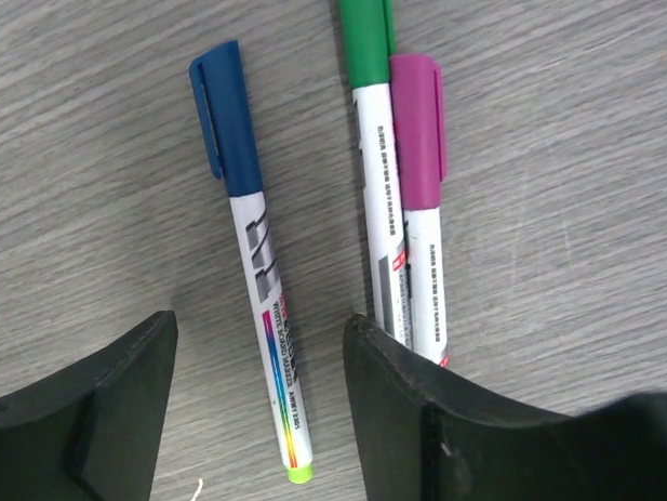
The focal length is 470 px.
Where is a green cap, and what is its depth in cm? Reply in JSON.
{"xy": [368, 31], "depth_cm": 11.9}
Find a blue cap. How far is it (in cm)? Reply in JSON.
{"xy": [215, 70], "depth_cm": 12.4}
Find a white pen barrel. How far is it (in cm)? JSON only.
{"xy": [250, 219], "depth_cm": 13.5}
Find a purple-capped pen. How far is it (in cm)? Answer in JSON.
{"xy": [415, 81], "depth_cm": 12.1}
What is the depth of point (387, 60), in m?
0.12
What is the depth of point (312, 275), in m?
0.15
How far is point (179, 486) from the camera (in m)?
0.17
